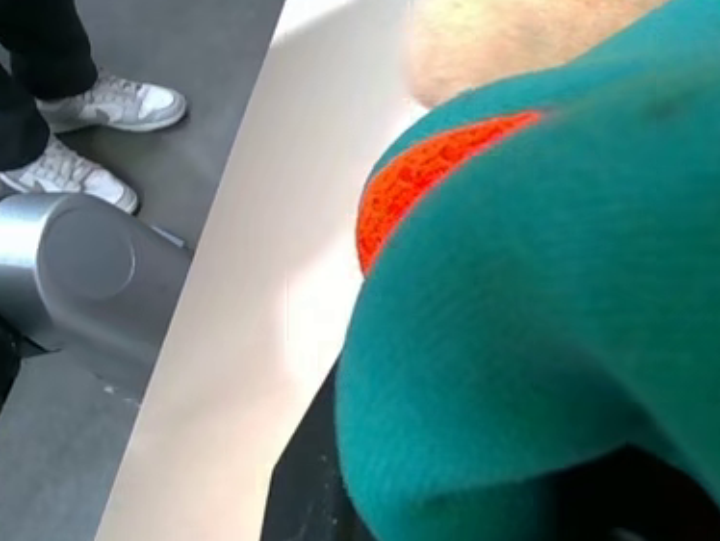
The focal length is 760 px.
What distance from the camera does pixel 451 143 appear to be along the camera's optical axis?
6.8cm

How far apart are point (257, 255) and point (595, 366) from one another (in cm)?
27.3

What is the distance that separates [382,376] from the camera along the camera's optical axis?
55 mm

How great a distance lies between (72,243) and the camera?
345 millimetres

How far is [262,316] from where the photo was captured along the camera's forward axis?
30.3 centimetres

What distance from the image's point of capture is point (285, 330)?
29.4 cm

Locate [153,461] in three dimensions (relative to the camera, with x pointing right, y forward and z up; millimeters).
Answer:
(-76, 287, -70)

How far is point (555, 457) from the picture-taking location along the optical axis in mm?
54

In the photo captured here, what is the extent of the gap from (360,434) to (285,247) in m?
0.258

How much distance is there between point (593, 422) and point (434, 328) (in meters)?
0.013

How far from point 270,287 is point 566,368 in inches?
10.26

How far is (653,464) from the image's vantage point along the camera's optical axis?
0.057m

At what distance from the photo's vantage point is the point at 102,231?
348 mm

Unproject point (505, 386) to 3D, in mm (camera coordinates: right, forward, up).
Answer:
(10, 52, -8)

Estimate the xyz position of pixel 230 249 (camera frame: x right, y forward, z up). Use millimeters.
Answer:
(-55, 326, 9)

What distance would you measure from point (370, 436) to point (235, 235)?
0.911 feet

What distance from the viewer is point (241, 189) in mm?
331
